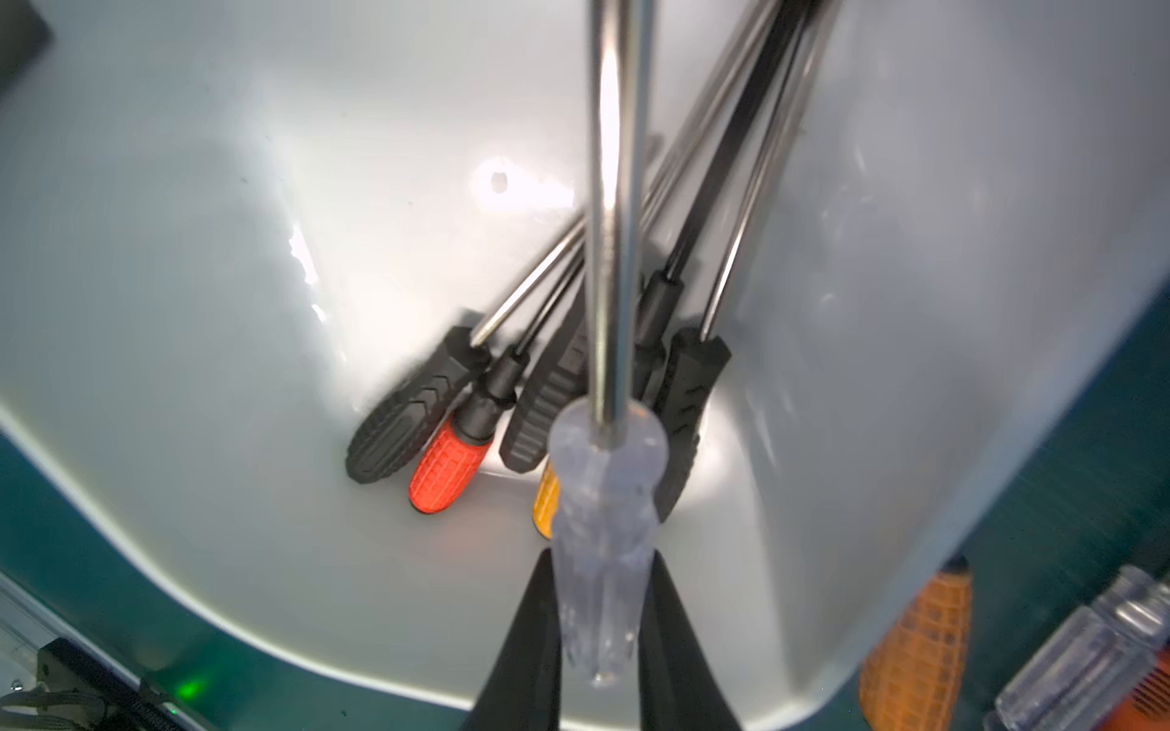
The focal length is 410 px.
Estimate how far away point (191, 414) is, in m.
0.110
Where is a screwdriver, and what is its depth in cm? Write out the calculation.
Pixel: (457, 450)
Endpoints: (420, 511), (579, 251)
Apparent size = √((579 - 420)² + (511 - 251)²) = 305 px
Physical size ≈ 10.2 cm
Depth = focal length · physical size / apparent size = 410 · 10.2 / 305 = 13.7 cm
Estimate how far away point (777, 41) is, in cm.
9.2
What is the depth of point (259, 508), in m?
0.122
